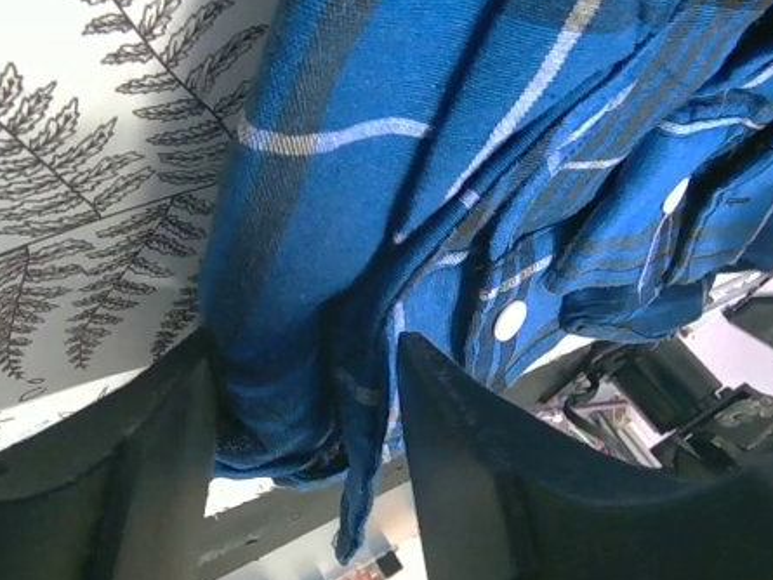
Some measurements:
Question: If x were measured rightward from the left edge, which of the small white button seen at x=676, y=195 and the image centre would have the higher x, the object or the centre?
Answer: the object

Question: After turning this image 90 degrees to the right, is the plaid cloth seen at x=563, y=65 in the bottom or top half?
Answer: bottom

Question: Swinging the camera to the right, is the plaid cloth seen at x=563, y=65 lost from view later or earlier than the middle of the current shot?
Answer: later

